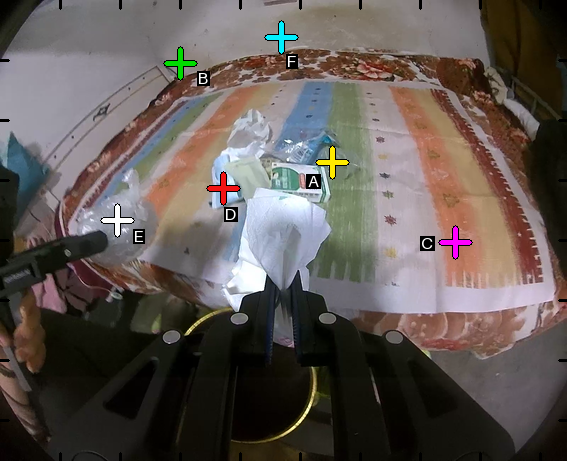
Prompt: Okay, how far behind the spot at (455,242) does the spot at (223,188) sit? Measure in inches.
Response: 4.5 in.

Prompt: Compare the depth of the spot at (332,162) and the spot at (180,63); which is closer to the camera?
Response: The spot at (332,162).

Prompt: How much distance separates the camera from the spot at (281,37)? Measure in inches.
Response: 34.9 in.

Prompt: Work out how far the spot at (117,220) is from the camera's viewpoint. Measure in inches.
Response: 5.9 in.

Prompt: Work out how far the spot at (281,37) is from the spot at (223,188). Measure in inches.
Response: 43.8 in.

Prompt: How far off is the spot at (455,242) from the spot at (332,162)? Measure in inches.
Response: 11.3 in.

